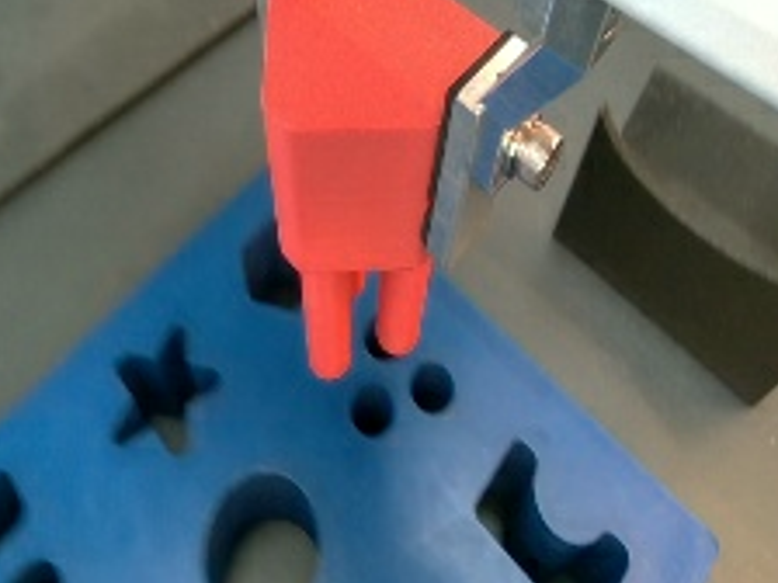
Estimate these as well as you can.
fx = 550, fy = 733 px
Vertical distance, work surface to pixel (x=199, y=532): 4.9 cm
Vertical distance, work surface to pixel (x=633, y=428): 0.0 cm
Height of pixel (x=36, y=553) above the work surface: 4.9 cm
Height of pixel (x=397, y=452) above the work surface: 4.9 cm
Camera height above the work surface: 25.4 cm
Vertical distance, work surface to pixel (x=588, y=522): 4.9 cm
